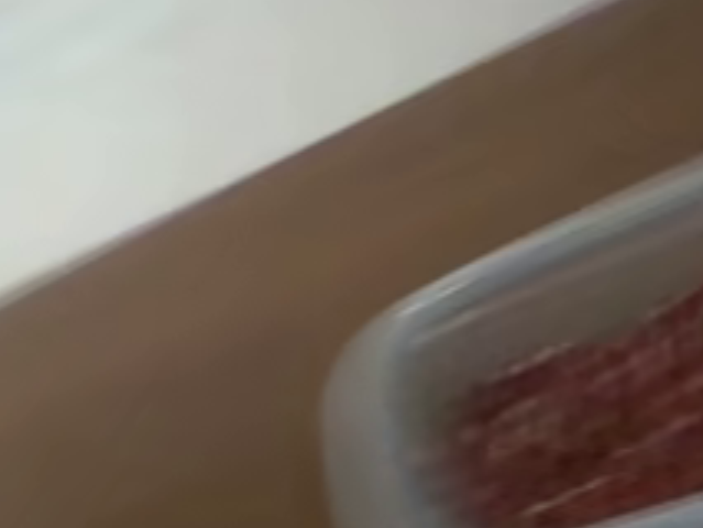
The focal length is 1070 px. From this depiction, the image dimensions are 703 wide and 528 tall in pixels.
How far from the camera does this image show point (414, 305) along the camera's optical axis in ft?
1.01

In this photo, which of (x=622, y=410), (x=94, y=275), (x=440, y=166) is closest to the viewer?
(x=622, y=410)

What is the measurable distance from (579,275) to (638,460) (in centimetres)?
5.9

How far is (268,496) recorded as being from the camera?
38.8 centimetres

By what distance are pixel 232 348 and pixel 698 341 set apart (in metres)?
0.24

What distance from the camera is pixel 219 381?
0.46 metres

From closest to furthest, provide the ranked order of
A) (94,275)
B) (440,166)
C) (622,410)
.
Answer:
(622,410) < (440,166) < (94,275)

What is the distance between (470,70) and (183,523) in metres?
0.32

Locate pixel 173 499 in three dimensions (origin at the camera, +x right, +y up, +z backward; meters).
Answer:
(-0.070, -0.092, -0.409)

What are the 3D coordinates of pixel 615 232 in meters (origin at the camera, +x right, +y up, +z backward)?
(0.068, 0.008, -0.303)

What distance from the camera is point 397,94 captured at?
0.62m

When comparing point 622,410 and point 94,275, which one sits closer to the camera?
point 622,410

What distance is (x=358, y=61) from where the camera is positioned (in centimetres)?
60.7

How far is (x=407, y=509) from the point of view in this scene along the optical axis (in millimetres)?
264

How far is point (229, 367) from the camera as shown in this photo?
468 millimetres

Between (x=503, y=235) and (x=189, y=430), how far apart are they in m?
0.15

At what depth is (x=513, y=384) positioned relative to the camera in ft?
1.01

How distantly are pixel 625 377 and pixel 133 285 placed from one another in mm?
343

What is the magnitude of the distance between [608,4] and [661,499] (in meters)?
0.40

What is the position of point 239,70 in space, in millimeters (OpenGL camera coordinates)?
(-64, 107, -601)

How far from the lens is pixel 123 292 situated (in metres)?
0.58
